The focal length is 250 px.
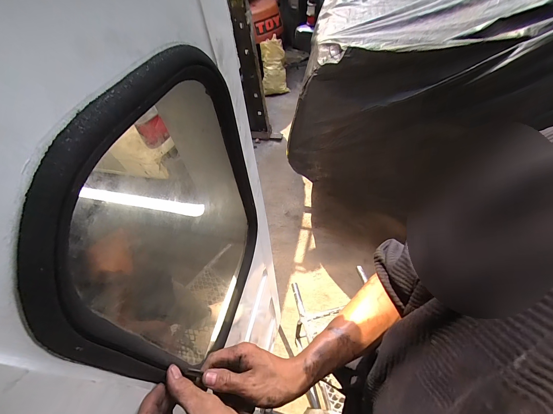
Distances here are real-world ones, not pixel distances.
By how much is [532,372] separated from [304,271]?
6.397 feet

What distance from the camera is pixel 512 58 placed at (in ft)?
3.34

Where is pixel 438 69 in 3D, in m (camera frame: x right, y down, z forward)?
(0.700, -0.595, 1.098)

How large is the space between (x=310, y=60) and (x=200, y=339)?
1.50 metres

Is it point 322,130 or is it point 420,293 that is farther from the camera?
point 322,130

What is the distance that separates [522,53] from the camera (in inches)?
39.39

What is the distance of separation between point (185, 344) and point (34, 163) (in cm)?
136.0

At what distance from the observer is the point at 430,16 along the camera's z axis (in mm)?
1197

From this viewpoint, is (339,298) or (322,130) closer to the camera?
(322,130)

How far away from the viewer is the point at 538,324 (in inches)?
6.46

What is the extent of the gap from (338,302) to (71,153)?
6.547 feet

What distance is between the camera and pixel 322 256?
2.14 metres

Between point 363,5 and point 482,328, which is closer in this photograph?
point 482,328

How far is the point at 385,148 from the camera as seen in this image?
1420 mm

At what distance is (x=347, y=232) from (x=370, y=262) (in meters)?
0.32

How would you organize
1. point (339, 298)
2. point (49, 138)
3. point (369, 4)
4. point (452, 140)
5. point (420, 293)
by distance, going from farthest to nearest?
point (339, 298)
point (369, 4)
point (452, 140)
point (420, 293)
point (49, 138)

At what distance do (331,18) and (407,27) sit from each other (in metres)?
0.45

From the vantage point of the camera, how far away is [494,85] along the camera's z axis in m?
1.08

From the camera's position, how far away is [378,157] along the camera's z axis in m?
1.48

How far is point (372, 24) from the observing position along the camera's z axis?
48.20 inches

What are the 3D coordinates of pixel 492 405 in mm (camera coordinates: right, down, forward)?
(143, 131, 168)

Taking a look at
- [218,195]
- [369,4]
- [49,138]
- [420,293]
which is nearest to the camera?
[49,138]

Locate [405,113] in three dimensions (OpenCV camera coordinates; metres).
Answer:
(0.628, -0.459, 1.239)
